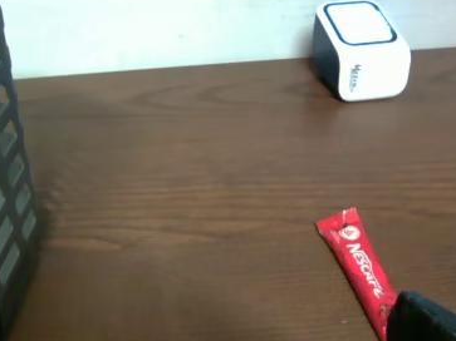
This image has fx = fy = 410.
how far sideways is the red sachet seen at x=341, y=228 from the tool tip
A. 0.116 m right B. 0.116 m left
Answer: A
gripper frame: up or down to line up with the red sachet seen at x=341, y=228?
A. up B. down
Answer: B
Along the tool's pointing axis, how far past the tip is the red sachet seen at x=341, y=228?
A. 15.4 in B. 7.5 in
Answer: B
